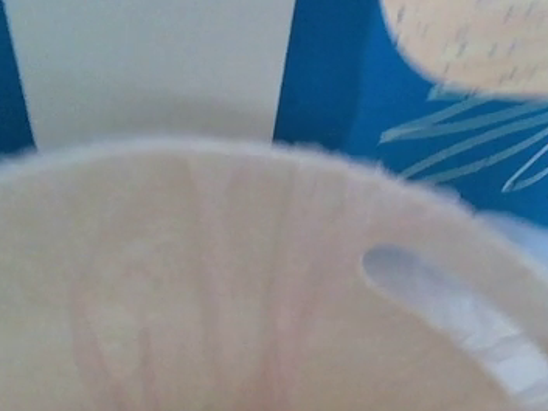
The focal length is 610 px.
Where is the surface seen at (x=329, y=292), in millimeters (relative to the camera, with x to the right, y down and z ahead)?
(24, 36, 253)

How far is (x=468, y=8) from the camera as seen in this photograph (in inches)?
10.50

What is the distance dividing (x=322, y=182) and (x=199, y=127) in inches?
4.92

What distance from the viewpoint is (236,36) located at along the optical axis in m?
0.284

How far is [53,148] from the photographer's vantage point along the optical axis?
33.9cm

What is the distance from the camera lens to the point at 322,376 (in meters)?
0.288

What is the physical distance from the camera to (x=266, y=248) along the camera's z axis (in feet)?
0.801

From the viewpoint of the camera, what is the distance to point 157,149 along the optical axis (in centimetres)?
20.7

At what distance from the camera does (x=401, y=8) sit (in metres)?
0.269

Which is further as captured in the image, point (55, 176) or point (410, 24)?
point (410, 24)

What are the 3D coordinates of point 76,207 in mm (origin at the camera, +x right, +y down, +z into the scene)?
(-64, 1, 210)

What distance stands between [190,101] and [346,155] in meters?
0.088

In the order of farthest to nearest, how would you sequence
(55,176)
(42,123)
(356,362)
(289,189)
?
(42,123) → (356,362) → (289,189) → (55,176)

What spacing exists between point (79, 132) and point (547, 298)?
9.66 inches

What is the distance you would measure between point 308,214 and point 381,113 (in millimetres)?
108

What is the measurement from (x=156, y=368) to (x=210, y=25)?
6.35 inches

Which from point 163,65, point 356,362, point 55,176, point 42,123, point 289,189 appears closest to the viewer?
point 55,176

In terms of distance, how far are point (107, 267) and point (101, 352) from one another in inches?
2.17

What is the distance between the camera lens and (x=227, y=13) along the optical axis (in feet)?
0.906

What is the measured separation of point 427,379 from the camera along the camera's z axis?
0.801 ft

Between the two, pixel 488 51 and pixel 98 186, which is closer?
pixel 98 186

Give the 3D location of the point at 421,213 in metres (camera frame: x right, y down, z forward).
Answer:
(0.052, 0.003, 0.210)

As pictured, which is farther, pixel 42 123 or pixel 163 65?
pixel 42 123
